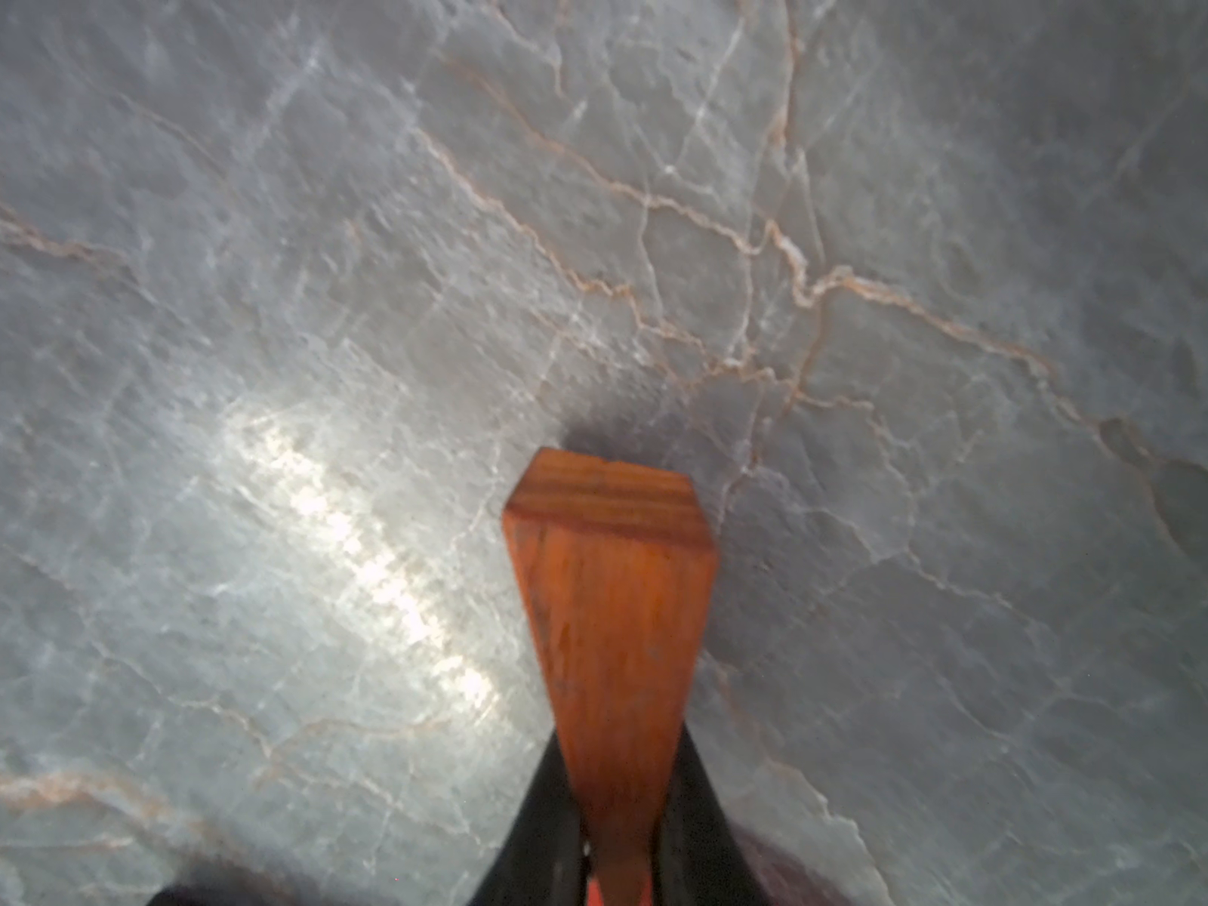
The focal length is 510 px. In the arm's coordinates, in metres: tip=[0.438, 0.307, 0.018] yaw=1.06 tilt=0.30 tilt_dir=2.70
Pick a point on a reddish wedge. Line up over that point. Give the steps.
Reddish wedge: at (610, 611)
Going straight down, the gripper lands at: (612, 734)
Offset right in the image ≈ 0.000 m
Offset up in the image ≈ 0.037 m
Image right, in the arm's axes = (cos(yaw), sin(yaw)) = (cos(1.06), sin(1.06)) = (0.489, 0.872)
Image up, in the arm's axes = (-sin(yaw), cos(yaw)) = (-0.872, 0.489)
Move = offset right × image right + offset up × image up = 0.000 × (0.489, 0.872) + 0.037 × (-0.872, 0.489) = (-0.032, 0.018) m
Target = tip + move = (0.438, 0.307) + (-0.032, 0.018) = (0.406, 0.325) m
Length of the move = √((-0.032)² + 0.018²) = 0.037 m
Lined up to begin with (within 0.02 m)? 0.037 ≥ 0.02, so no
